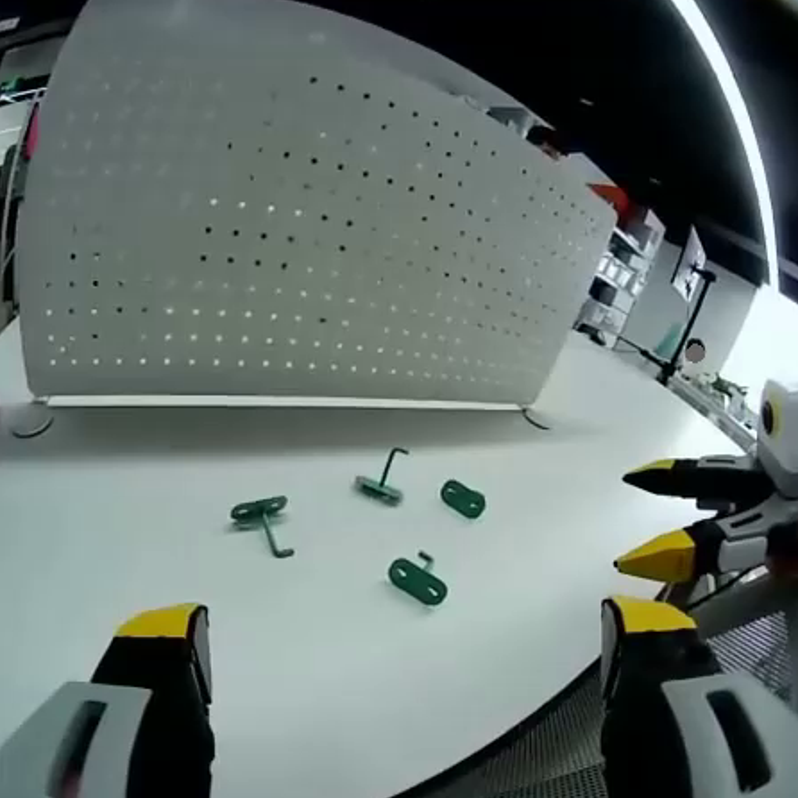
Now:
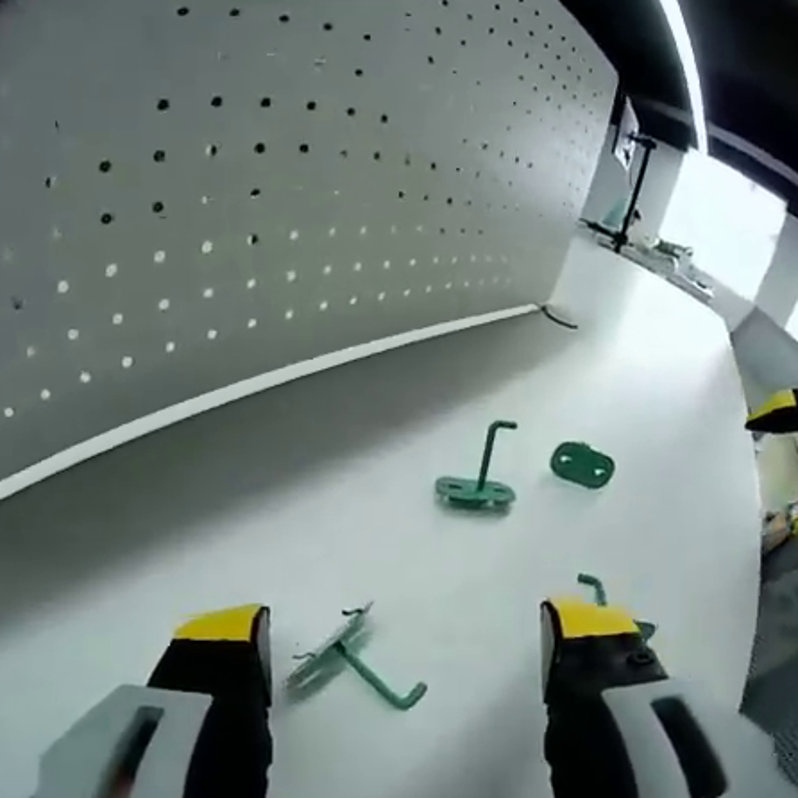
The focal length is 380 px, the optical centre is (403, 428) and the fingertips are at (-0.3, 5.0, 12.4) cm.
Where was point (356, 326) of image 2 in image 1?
[358, 385]
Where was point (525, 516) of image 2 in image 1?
[408, 513]
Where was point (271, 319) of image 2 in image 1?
[300, 365]
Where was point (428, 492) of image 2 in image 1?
[353, 481]
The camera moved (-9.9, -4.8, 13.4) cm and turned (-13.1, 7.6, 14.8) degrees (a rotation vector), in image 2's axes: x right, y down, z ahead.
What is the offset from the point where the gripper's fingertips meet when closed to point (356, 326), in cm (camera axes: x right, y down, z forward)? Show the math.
Match in image 1: (358, 385)
Lens distortion: small
With the camera's turn undone = (358, 385) rotated by (13.1, -7.6, -14.8) degrees = (280, 313)
Shift in x = 280 − 356 = -76 px
Pixels from centre = 280 − 403 = -123 px
Depth = (focal length × move right − pixels from centre × move ahead) ÷ shift = (380 × (-9.9) − (-123) × 13.4) ÷ (-76) = (-3762 − (-1648.2)) ÷ (-76) = -2113.8 ÷ (-76) = 27.8 cm
Right of the camera ≈ -3.5 cm
Down from the camera ≈ -7.7 cm
From the fingertips = (right, down, depth) − fingertips = (-3.5, -7.7, 27.8) − (-0.3, 5.0, 12.4) = (-3.2, -12.7, 15.4) cm
Between the fingers? no
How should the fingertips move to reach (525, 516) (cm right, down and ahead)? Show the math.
Match in image 1: (408, 513)
Lens distortion: small
With the camera's turn undone = (408, 513) rotated by (13.1, -7.6, -14.8) degrees = (368, 428)
Shift in x = 368 − 525 = -157 px
Pixels from centre = 368 − 403 = -35 px
Depth = (focal length × move right − pixels from centre × move ahead) ÷ shift = (380 × (-9.9) − (-35) × 13.4) ÷ (-157) = (-3762 − (-469)) ÷ (-157) = -3293 ÷ (-157) = 21.0 cm
Right of the camera ≈ 7.1 cm
Down from the camera ≈ 5.1 cm
From the fingertips = (right, down, depth) − fingertips = (7.1, 5.1, 21.0) − (-0.3, 5.0, 12.4) = (7.4, 0.1, 8.6) cm
Between the fingers? no
